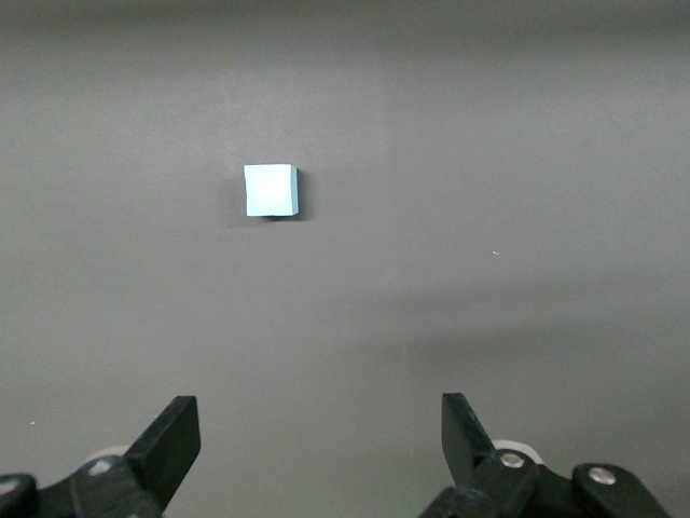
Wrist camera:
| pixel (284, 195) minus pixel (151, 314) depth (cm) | -8.3 |
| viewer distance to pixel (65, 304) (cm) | 59.5 |
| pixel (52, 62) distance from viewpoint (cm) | 54.1 |
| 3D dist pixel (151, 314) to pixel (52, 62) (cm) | 35.6 |
